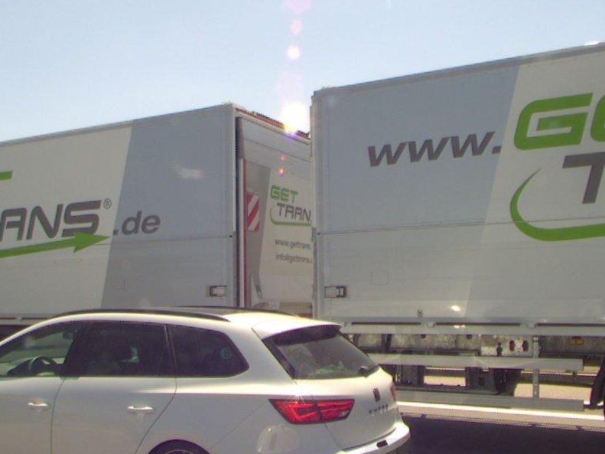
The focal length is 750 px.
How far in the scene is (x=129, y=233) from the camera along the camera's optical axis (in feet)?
30.8

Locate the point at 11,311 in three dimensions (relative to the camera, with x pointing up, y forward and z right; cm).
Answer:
(-113, 1024, -408)

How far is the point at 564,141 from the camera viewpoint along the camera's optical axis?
701 cm

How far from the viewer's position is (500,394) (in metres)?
7.87

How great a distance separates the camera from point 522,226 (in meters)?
7.12

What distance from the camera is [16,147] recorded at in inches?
409

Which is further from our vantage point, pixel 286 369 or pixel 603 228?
pixel 603 228

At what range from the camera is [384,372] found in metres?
5.25

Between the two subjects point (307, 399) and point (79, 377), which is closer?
point (307, 399)

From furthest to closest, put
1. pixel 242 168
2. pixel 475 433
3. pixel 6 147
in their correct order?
pixel 6 147
pixel 242 168
pixel 475 433

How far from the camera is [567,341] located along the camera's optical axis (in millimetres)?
7357

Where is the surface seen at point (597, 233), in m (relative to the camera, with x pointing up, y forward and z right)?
(-0.07, 6.80, 2.59)

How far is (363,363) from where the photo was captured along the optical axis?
16.7 ft

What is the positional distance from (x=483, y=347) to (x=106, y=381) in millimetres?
4064

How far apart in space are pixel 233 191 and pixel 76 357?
3881 mm

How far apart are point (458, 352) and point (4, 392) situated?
454 centimetres

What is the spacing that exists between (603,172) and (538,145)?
0.62m

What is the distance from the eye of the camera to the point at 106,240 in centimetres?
954

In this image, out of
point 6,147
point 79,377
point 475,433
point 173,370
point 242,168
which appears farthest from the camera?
point 6,147

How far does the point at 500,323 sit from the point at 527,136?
5.51 ft

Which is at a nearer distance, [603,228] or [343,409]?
[343,409]

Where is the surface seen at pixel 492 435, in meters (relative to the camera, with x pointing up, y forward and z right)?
(-2.23, 8.30, 2.10)

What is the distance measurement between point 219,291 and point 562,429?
4.30 metres
